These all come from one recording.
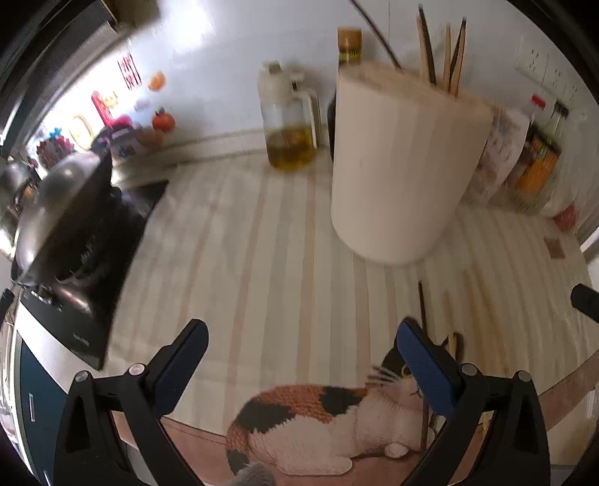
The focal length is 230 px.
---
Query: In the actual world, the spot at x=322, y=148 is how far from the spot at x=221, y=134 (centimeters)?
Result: 20.5
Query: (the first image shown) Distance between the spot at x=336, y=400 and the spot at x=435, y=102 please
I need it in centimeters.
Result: 27.0
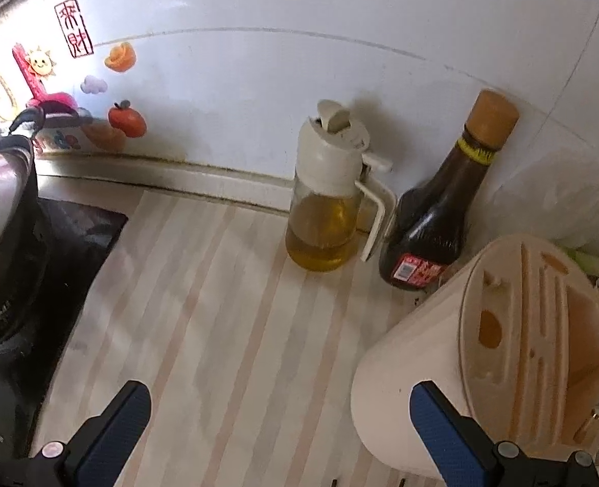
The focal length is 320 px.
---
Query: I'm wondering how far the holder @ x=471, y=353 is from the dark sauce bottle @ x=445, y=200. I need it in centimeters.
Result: 15.8
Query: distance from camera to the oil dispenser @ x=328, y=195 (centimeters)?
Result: 25.0
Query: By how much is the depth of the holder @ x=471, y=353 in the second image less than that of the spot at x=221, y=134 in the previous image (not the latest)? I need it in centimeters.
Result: 28.3
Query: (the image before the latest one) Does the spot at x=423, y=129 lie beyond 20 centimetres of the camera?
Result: no
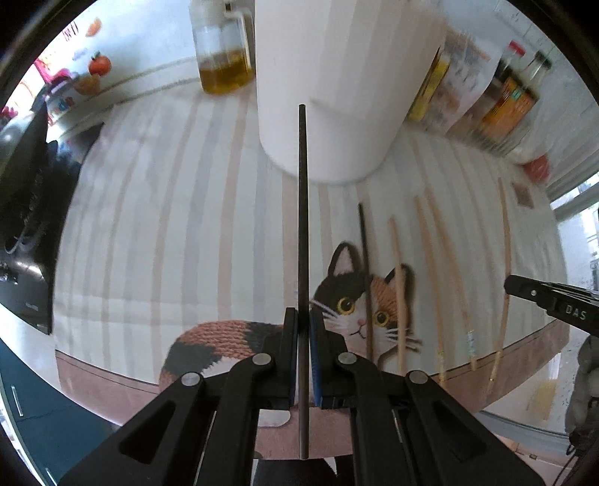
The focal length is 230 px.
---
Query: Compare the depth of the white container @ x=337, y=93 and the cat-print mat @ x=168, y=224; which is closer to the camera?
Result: white container
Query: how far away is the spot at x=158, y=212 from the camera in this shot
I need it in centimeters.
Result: 22.0
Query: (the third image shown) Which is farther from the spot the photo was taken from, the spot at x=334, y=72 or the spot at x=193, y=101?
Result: spot at x=193, y=101
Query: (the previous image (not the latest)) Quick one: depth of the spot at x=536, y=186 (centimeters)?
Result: 23.6
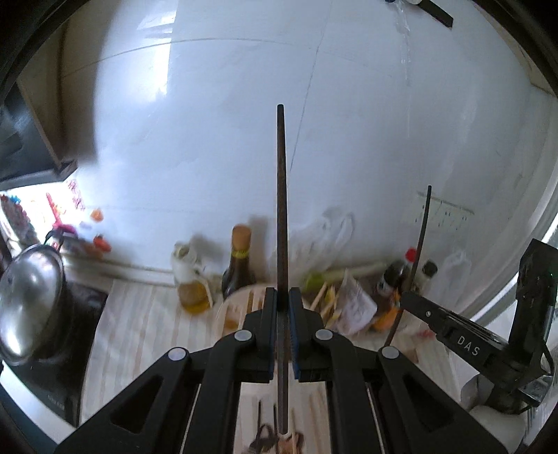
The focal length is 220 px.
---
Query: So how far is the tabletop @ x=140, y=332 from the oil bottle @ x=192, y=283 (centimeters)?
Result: 19.5
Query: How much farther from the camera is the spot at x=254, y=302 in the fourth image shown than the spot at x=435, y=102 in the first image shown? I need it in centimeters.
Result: 18.1
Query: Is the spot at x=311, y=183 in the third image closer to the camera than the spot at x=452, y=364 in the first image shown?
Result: no
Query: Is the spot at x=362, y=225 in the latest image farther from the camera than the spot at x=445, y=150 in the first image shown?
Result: yes
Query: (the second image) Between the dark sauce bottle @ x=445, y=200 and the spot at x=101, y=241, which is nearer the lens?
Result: dark sauce bottle @ x=445, y=200
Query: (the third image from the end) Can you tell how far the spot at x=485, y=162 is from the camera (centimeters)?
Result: 19.7
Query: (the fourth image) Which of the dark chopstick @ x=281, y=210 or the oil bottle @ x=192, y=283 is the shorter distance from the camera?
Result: dark chopstick
